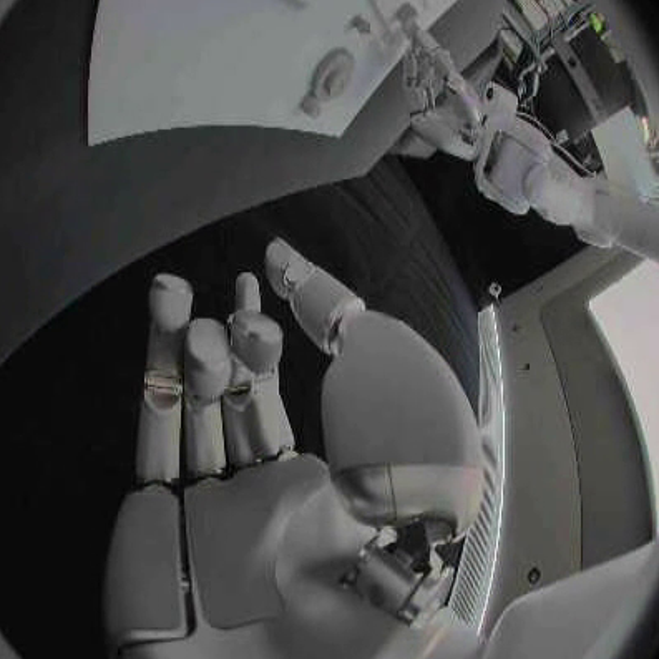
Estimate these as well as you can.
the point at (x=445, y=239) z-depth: 2867 mm
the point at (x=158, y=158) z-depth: 136 mm
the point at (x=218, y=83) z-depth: 122 mm
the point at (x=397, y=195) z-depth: 2095 mm
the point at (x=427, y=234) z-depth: 2372 mm
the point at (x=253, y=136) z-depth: 218 mm
